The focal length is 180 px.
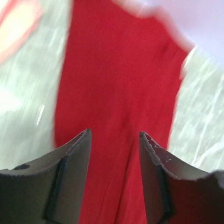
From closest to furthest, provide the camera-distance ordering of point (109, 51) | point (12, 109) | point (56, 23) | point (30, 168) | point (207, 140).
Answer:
point (30, 168) < point (12, 109) < point (56, 23) < point (109, 51) < point (207, 140)

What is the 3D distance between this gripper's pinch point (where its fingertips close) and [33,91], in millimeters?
181

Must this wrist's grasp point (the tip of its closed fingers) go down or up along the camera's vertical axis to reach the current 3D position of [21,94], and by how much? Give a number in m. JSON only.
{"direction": "up", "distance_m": 0.044}

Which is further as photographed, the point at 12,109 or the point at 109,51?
the point at 109,51

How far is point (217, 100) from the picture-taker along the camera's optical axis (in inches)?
19.85

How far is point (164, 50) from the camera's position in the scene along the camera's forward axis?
1.296 ft

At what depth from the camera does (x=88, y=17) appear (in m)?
0.32

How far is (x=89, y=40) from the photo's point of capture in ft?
1.04

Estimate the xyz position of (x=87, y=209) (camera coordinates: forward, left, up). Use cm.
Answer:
(30.3, 4.1, -16.2)

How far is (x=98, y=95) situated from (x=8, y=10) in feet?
0.56

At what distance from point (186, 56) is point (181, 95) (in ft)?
0.33

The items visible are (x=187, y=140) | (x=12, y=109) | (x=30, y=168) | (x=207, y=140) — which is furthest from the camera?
(x=207, y=140)

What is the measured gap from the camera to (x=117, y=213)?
0.34 m

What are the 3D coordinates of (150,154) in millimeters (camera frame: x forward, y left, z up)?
(94, -20, -22)

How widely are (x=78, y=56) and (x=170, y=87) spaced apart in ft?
0.70

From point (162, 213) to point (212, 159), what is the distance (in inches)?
19.87

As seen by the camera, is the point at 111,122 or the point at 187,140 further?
the point at 187,140

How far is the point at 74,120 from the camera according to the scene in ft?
0.98

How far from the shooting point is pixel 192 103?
0.45 meters

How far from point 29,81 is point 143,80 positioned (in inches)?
8.16

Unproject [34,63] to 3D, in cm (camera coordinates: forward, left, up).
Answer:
(27.8, 11.5, 7.2)

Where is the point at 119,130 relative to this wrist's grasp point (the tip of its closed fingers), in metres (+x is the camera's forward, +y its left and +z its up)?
(0.182, -0.011, -0.015)

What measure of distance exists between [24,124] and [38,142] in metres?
0.03

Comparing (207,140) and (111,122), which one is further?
(207,140)

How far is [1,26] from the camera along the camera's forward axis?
24.6cm

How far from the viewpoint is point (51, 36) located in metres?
0.29

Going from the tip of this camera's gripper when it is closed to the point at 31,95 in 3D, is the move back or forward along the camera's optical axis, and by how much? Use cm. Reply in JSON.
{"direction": "forward", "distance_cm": 12.7}
